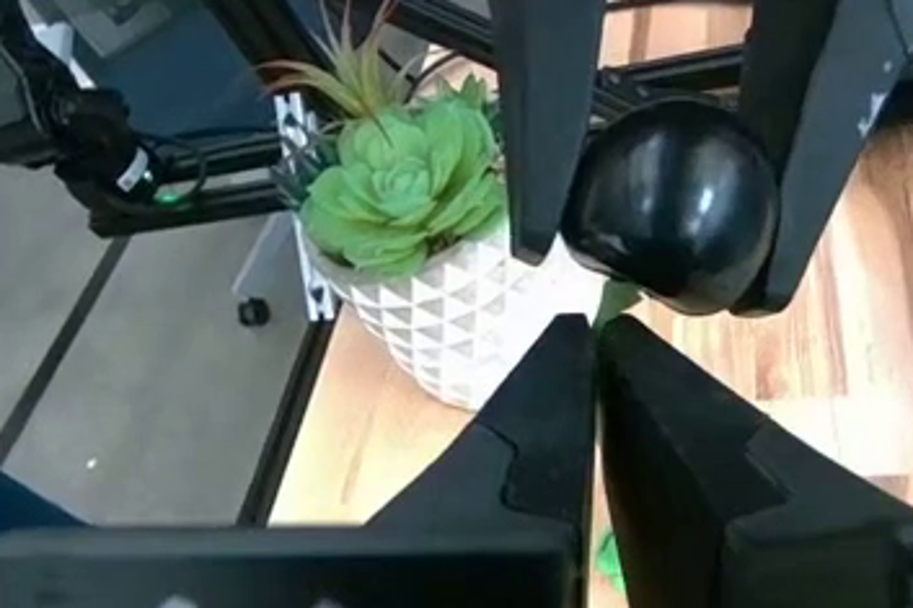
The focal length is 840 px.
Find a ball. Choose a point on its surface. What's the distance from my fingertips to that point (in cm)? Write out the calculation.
Where the fingertips would meet: pixel (605, 347), depth ≈ 10.9 cm
Ball: pixel (668, 205), depth ≈ 10.3 cm
Forward = object depth - fingertip depth = 10.3 - 10.9 = -0.6 cm
Right of the fingertips ≈ 0.7 cm
Down from the fingertips ≈ -1.8 cm
Straight-line distance = √(forward² + right² + down²) = √((-0.6)² + 0.7² + (-1.8)²) = 2.0 cm
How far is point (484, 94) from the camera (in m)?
0.419
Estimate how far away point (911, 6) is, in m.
0.114
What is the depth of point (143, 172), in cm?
71.0
